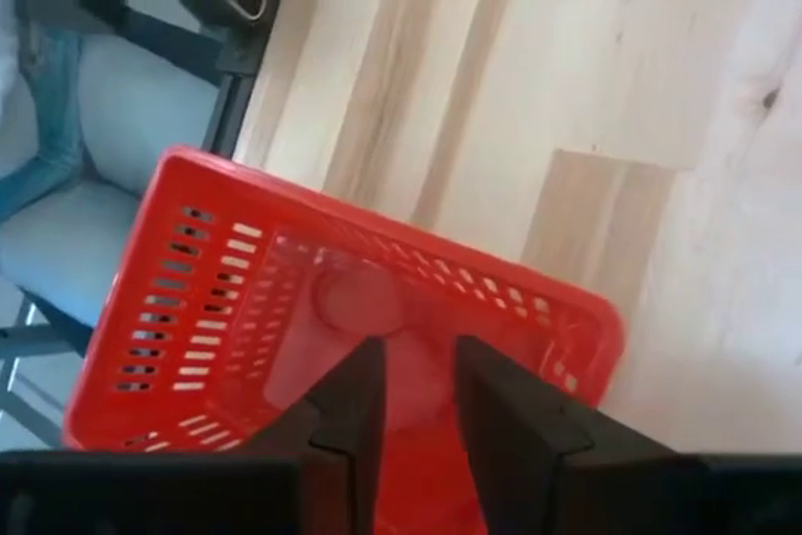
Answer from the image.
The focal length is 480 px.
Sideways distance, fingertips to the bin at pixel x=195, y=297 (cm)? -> left: 7.9
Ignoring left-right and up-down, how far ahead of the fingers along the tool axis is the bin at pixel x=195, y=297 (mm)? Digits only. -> 72
